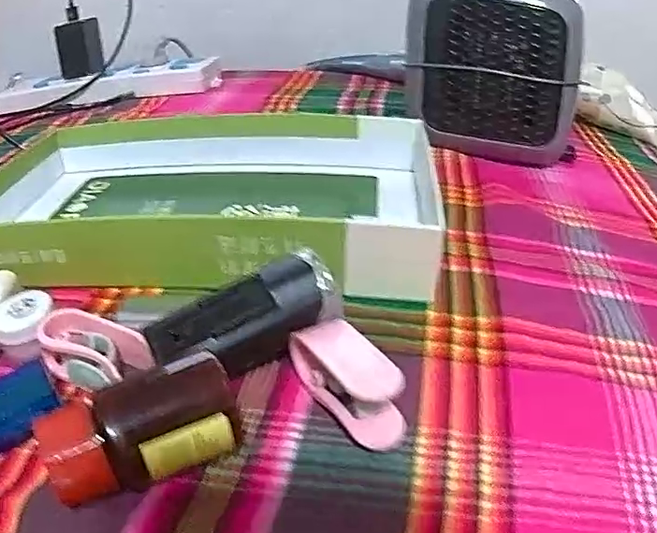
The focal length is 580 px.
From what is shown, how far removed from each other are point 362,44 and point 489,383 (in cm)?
63.2

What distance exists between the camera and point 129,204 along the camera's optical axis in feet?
1.04

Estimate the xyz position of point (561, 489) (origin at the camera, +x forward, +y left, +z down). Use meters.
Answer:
(0.154, -0.071, 0.063)

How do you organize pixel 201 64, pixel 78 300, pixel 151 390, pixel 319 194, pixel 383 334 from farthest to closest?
pixel 201 64 > pixel 319 194 > pixel 78 300 > pixel 383 334 > pixel 151 390

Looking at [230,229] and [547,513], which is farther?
[230,229]

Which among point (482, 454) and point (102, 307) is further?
point (102, 307)

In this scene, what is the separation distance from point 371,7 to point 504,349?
61.7 cm

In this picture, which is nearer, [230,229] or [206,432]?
[206,432]

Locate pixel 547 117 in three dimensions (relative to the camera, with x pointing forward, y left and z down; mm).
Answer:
(357, -143, -105)

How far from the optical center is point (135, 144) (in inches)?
14.09

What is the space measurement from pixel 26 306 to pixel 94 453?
97mm

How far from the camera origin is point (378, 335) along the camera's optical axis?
0.707ft

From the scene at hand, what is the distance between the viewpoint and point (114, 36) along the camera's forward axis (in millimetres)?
727

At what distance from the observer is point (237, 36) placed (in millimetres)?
728

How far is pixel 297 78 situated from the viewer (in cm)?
60.1

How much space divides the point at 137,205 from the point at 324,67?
15.10 inches

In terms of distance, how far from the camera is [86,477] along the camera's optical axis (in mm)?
134

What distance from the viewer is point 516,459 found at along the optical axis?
0.16 meters

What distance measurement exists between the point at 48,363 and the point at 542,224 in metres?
0.26

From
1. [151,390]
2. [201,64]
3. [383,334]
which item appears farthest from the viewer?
[201,64]

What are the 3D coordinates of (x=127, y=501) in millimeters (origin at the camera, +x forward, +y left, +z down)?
(148, 58, 66)

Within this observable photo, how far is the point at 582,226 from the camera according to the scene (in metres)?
0.31

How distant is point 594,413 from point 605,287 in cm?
9.1
